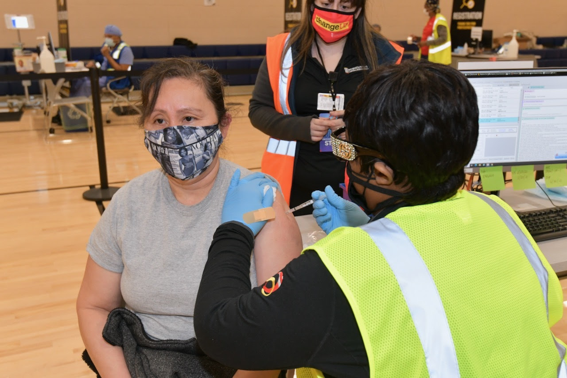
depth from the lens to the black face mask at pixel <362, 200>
1.5 metres.
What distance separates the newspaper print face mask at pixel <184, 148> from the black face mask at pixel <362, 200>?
0.5 metres.
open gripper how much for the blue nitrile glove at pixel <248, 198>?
0.1 metres.
